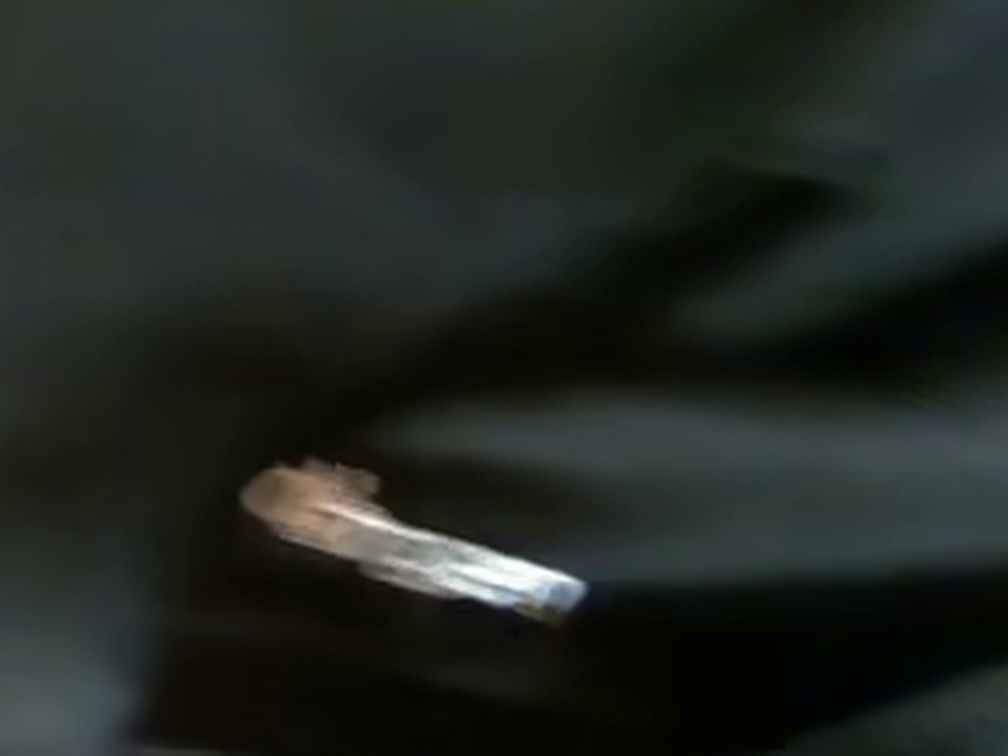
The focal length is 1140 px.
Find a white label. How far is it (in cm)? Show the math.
Pixel: (407, 540)
Edge pixels: (256, 476), (571, 611)
Size in pixels = √((571 − 256)² + (611 − 476)²) = 343 px
True size ≈ 5.0 cm
Distance from the camera = focal length × true size ÷ size in pixels = 1140 × 5.0 ÷ 343 = 16.6 cm
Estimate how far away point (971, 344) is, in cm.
13.1
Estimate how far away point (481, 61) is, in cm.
11.6
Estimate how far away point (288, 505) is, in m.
0.16
